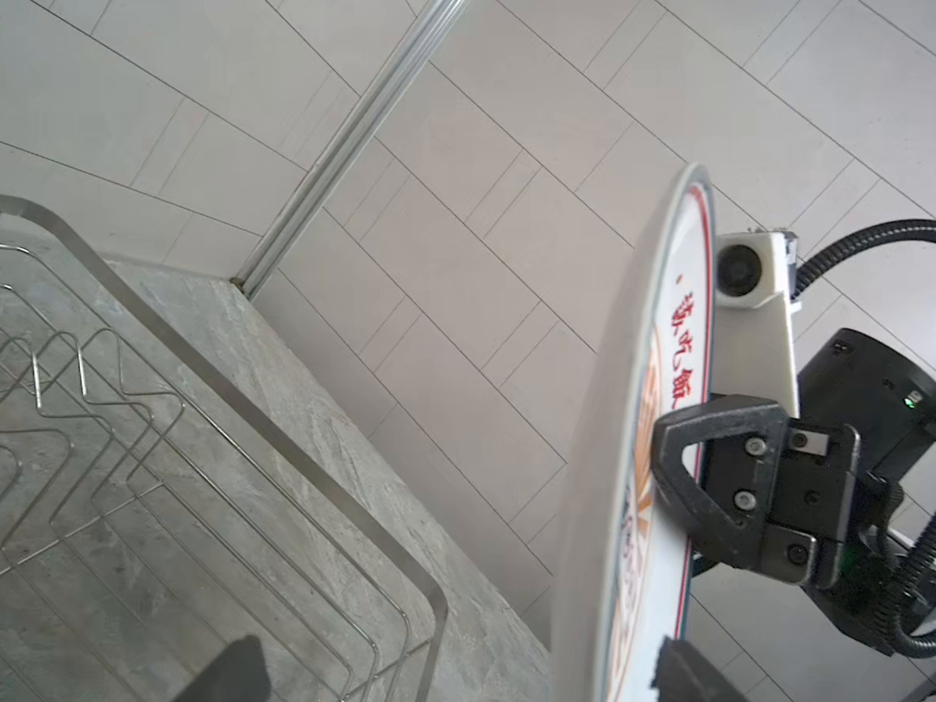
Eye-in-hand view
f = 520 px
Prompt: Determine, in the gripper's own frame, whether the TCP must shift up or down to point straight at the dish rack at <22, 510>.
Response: Down.

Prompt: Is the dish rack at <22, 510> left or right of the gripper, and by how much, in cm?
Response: Left: 26.7 cm.

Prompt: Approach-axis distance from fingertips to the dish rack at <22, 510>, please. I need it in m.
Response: About 0.198 m.

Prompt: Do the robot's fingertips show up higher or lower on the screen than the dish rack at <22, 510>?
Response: Lower.

